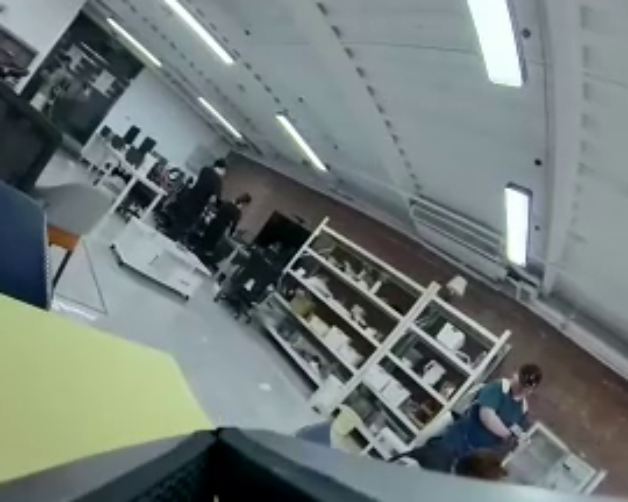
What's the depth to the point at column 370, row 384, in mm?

Maybe 3921 millimeters.

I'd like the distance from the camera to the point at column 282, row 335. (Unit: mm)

The camera is 4484 millimeters from the point at column 282, row 335.

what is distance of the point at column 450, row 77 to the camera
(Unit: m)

It's about 2.59 meters away.

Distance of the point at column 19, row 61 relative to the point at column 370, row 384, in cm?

approx 580 centimeters

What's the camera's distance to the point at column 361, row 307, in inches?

It's 175 inches away.

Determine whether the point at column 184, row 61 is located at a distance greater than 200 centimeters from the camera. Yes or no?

Yes.

